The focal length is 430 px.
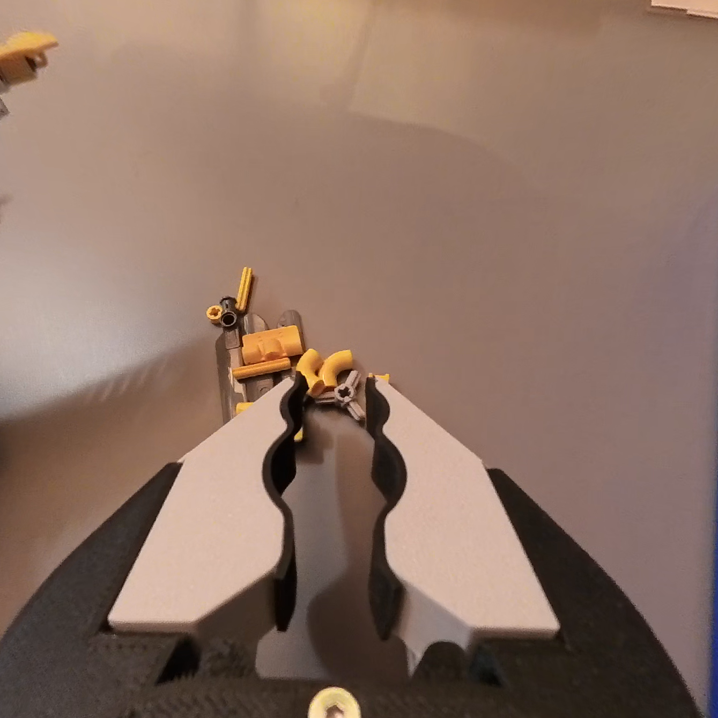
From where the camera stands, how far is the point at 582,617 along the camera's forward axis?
0.061m

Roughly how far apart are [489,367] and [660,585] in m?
0.095

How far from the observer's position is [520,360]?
185 millimetres

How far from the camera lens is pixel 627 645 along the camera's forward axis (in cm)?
5.8

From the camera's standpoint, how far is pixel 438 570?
6.8cm

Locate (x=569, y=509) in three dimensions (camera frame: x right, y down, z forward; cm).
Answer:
(7.5, 5.6, 15.3)

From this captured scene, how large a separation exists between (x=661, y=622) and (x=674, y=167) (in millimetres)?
216

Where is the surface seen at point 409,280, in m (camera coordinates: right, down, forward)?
(0.022, -0.033, 0.206)

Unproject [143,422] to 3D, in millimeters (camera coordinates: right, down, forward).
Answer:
(-88, 27, 169)

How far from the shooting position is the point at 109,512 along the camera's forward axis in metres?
0.150

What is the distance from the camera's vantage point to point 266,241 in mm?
217

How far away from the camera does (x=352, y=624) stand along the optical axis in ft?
0.434

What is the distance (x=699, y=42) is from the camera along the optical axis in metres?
0.293

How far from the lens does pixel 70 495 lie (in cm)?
15.3

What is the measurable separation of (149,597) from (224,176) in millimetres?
226

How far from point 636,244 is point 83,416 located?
0.839 feet

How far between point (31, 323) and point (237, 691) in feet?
0.681
